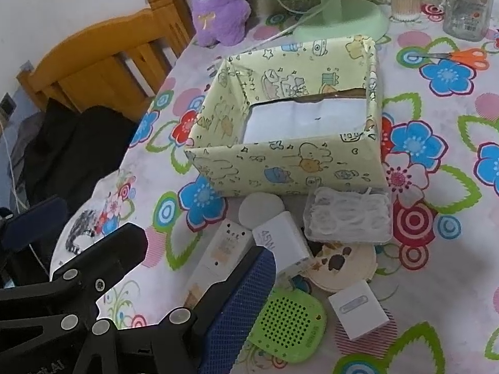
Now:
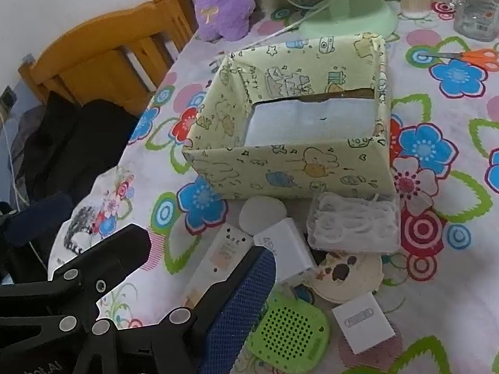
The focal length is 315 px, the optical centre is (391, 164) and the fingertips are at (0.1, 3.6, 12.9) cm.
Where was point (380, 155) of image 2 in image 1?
[371, 149]
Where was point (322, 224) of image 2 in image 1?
[318, 217]
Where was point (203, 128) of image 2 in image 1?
[203, 128]
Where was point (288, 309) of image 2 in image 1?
[286, 299]
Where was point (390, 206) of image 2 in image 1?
[382, 199]
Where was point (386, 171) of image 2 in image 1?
[378, 166]
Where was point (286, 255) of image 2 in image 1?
[284, 248]
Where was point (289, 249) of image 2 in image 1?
[287, 242]
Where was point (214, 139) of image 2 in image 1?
[214, 139]
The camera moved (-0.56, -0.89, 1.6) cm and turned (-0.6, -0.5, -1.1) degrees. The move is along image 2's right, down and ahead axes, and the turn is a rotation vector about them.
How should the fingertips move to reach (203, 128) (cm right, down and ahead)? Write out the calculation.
Same point in image 1: (203, 128)
Lens distortion: too large to triangulate
Estimated depth ~ 27.8 cm
Right of the camera ~ -19.2 cm
Down from the camera ~ -3.6 cm
Offset = (right, down, depth) - fingertips = (-19.2, -3.6, 27.8) - (0.1, 3.6, 12.9) = (-19.3, -7.2, 14.9) cm
Would the fingertips close on that exact spot? no
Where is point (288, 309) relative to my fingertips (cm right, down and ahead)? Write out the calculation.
Same point in image 1: (286, 299)
Lens distortion: too large to triangulate
Estimated depth ~ 25.9 cm
Right of the camera ~ -9.6 cm
Down from the camera ~ 13.5 cm
Offset = (right, down, depth) - fingertips = (-9.6, 13.5, 25.9) - (0.1, 3.6, 12.9) = (-9.7, 9.9, 13.0) cm
Would the fingertips close on that exact spot? no
